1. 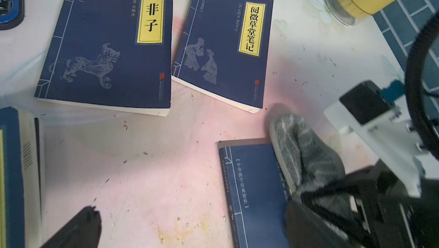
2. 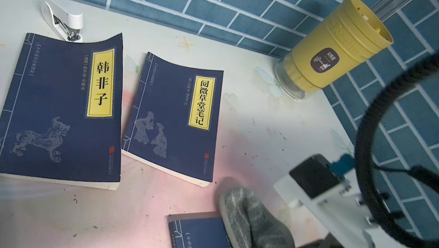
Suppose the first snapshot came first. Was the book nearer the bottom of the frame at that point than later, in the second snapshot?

no

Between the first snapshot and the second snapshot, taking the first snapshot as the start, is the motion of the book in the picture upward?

no

